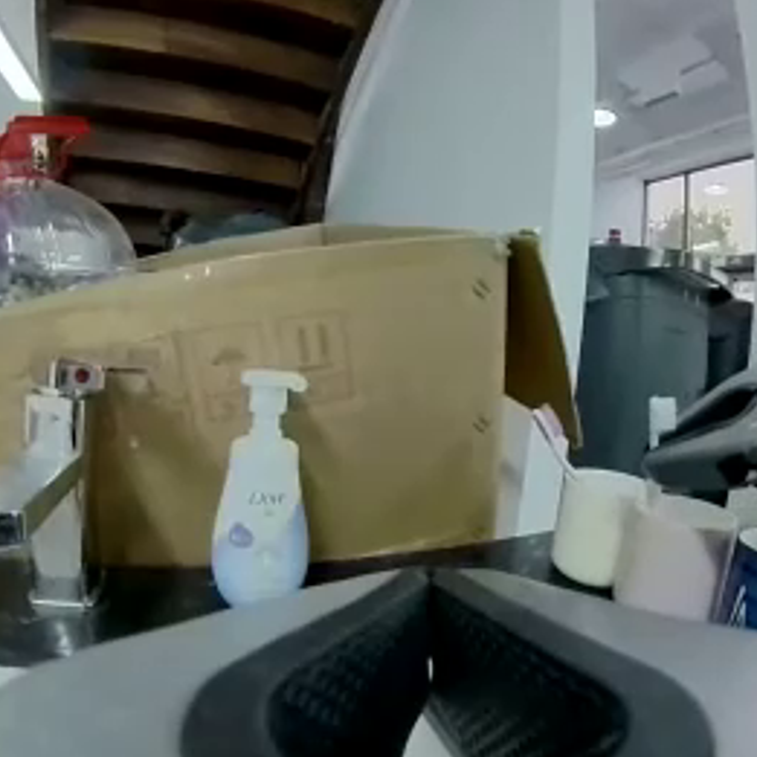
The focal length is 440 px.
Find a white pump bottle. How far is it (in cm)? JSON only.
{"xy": [262, 511], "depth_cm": 26.8}
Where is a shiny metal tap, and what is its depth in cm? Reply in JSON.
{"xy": [33, 480], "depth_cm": 17.3}
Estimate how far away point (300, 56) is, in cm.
155.0
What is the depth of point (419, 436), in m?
0.372
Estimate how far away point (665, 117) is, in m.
3.451
